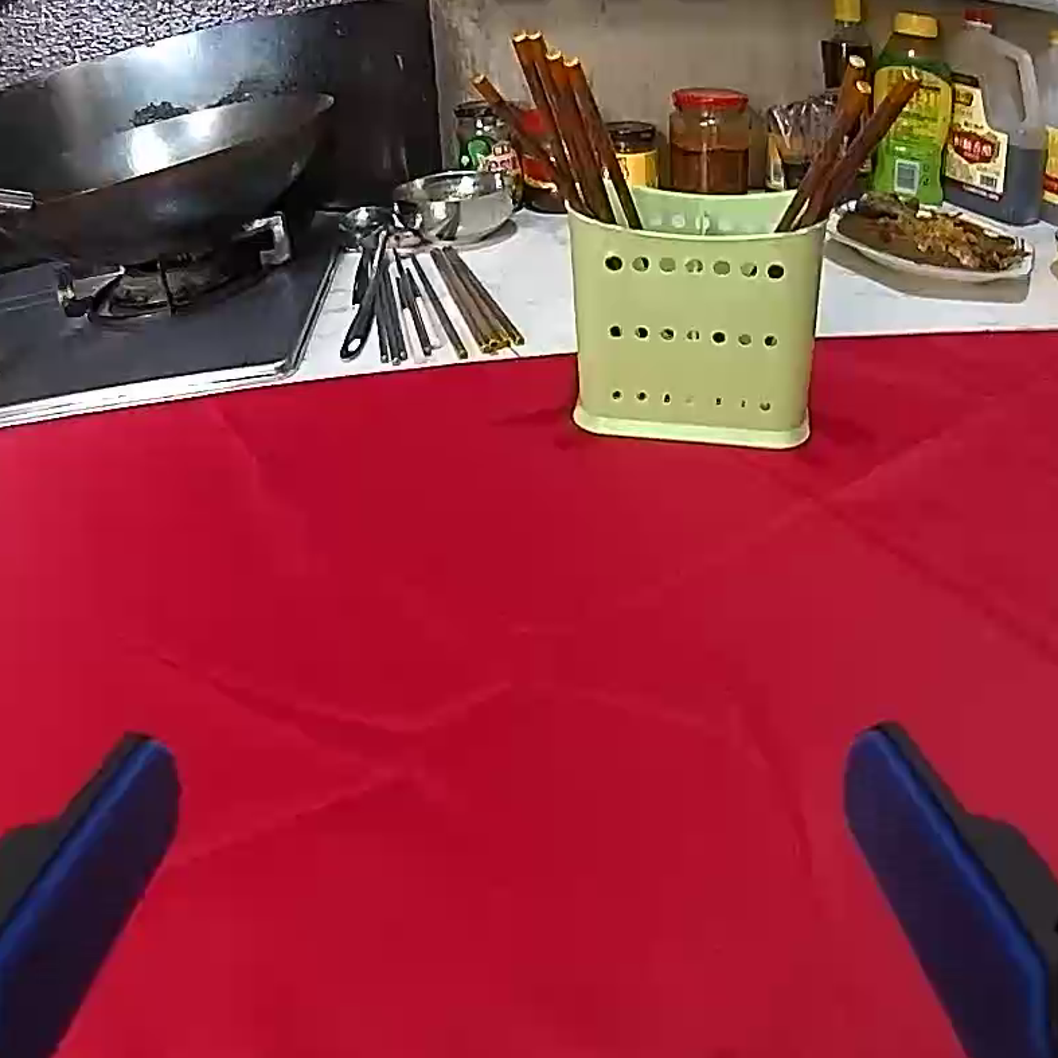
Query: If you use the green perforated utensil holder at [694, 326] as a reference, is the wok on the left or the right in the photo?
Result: left
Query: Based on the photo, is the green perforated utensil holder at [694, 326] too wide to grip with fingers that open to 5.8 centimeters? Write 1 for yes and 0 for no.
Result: 1
